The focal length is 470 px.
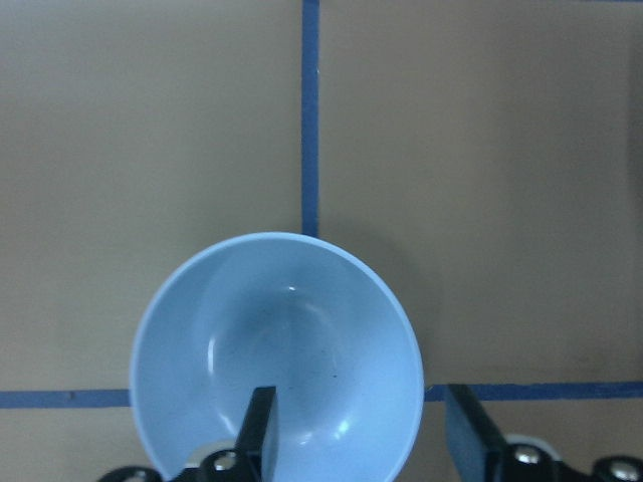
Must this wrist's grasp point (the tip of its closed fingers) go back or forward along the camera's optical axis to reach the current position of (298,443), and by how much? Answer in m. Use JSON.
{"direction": "forward", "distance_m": 0.091}

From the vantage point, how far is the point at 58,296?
265 mm

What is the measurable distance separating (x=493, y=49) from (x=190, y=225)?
20.3 centimetres

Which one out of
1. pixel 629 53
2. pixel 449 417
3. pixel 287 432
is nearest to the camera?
pixel 449 417

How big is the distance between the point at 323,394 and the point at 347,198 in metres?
0.111

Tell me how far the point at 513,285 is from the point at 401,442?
0.114 m

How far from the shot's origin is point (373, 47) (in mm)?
269

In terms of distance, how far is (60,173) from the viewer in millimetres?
265

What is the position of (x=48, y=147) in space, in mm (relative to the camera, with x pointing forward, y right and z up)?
(265, -157, 55)

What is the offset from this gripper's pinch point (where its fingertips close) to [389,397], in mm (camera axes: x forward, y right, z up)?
(73, 20, -20)

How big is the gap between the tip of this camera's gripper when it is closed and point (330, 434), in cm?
10.2

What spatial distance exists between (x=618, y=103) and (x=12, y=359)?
0.381 m

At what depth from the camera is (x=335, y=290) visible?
0.246 m

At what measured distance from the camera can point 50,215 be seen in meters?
0.265

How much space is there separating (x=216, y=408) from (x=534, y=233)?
20.4 cm

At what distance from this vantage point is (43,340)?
26.5 cm

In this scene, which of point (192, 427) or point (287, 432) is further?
point (287, 432)

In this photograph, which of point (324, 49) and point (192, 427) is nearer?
point (192, 427)

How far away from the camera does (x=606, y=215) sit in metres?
0.272

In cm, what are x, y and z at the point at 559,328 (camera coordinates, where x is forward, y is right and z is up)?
(27.1, 13.7, -5.0)

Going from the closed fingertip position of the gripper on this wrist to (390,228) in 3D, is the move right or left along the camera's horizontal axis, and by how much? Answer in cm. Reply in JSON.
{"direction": "right", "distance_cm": 2.6}

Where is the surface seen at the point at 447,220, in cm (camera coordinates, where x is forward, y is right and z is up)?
(27.0, 7.1, 1.3)

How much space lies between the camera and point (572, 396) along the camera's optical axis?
27.0cm

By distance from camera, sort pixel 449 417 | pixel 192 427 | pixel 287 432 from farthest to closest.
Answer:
1. pixel 287 432
2. pixel 192 427
3. pixel 449 417

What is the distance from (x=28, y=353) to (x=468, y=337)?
252mm

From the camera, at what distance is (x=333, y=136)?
26.9 cm
